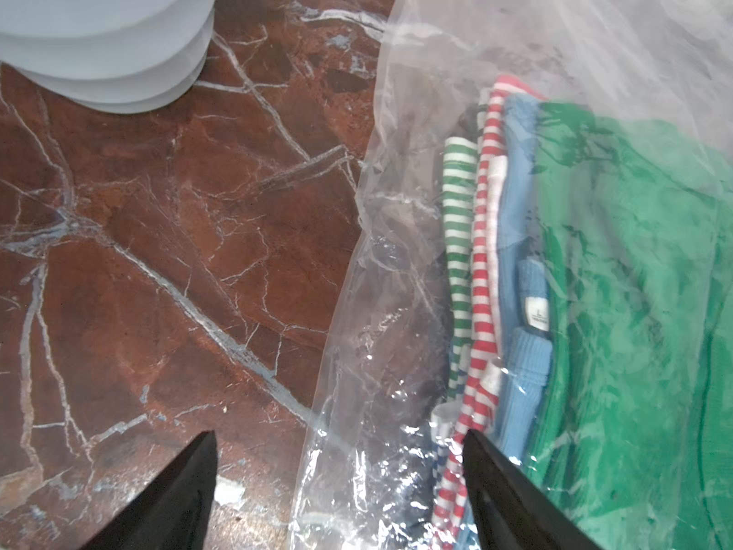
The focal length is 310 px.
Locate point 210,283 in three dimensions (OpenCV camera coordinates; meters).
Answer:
(-0.085, 0.005, 0.159)

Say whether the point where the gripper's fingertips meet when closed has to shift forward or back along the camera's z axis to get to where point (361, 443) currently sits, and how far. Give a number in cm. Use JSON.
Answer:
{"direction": "forward", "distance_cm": 8.2}

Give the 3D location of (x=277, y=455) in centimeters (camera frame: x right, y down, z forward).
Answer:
(-4.8, 9.1, 16.3)

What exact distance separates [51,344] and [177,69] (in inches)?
5.37

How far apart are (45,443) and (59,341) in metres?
0.044

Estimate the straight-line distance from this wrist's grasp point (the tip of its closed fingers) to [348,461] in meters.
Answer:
0.093

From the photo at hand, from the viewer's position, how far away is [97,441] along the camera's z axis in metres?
0.137

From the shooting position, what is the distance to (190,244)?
0.157 metres

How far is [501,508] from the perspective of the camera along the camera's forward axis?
77 millimetres

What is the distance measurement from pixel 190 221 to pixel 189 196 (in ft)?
0.042

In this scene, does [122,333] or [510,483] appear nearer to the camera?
[510,483]

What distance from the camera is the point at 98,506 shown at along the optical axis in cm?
13.5

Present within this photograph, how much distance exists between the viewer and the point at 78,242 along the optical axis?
140 millimetres

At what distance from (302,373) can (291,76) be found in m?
0.166

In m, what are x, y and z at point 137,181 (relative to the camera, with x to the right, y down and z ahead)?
(-0.121, -0.046, 0.151)

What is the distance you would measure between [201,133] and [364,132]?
0.097m

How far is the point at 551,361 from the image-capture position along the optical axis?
15.3 cm

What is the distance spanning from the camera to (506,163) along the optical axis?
164 mm

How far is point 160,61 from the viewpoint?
123 mm

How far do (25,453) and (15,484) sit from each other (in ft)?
0.042

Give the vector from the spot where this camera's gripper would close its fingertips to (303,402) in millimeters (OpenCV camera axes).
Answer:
(-27, 17, 74)

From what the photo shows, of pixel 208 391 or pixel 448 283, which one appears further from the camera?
pixel 448 283

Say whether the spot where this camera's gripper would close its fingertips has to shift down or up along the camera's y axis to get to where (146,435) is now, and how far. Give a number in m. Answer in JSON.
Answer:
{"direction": "down", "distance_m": 0.025}

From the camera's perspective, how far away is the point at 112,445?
138mm

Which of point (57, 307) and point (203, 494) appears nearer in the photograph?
point (203, 494)
